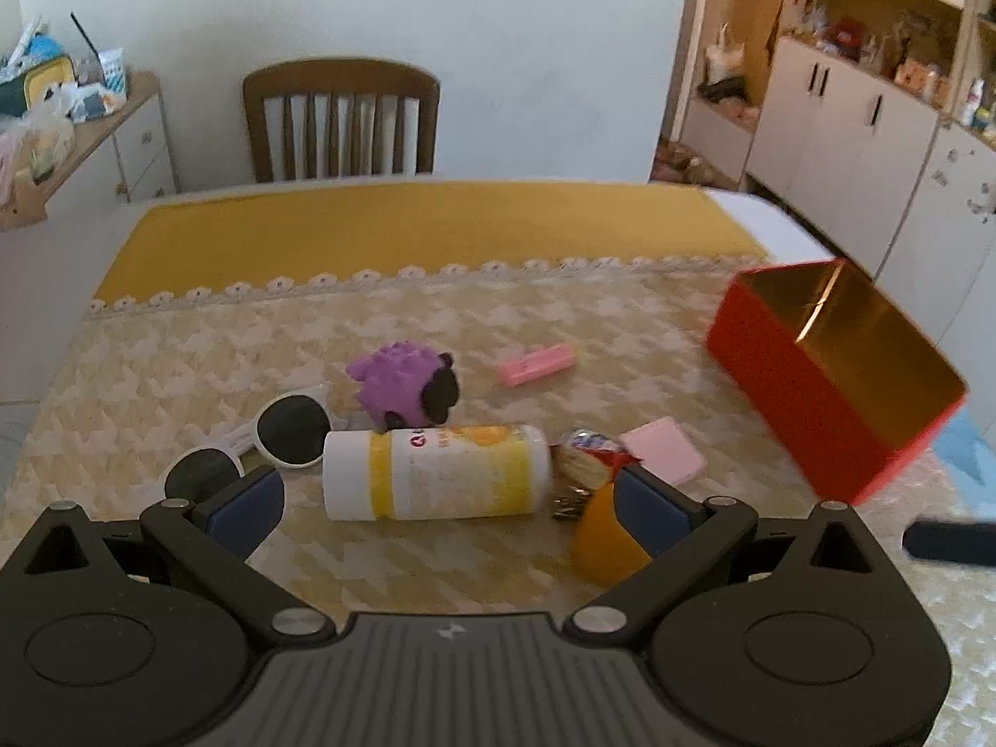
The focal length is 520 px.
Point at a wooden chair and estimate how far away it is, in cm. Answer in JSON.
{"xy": [340, 120], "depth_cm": 106.0}
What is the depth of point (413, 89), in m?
0.912
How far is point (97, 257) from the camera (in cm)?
41.7
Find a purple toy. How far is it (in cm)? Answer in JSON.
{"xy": [408, 381], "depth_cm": 26.8}
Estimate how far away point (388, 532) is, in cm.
24.5
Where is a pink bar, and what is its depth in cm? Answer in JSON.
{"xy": [536, 364], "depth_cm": 32.2}
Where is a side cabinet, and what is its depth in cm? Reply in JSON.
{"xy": [85, 151], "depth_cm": 59.5}
